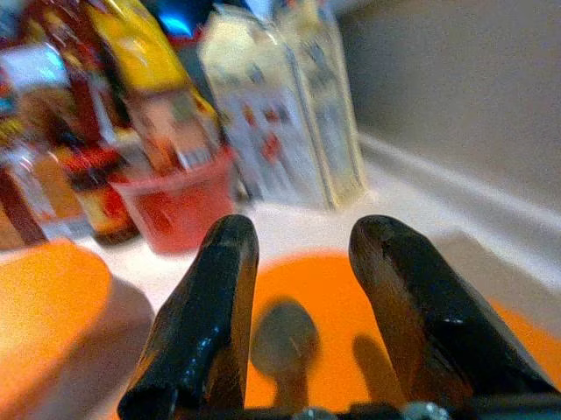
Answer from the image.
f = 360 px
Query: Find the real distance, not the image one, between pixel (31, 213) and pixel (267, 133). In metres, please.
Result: About 0.300 metres
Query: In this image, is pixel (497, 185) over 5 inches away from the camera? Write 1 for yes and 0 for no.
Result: 1
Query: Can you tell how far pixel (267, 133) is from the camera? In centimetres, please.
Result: About 37.4 centimetres
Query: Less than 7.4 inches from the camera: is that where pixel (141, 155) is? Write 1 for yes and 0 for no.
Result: 0
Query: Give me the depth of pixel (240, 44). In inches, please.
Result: About 14.9 inches
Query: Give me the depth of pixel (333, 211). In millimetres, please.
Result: About 386 millimetres
